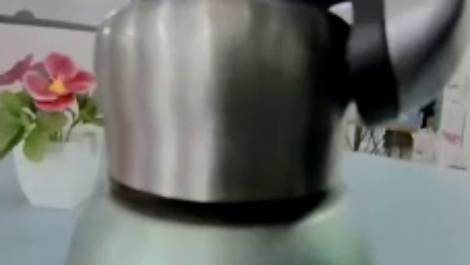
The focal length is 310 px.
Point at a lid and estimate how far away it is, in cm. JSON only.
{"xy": [218, 100], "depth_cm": 6.5}
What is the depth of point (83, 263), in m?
0.083
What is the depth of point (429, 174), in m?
0.483
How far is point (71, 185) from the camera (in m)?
0.288
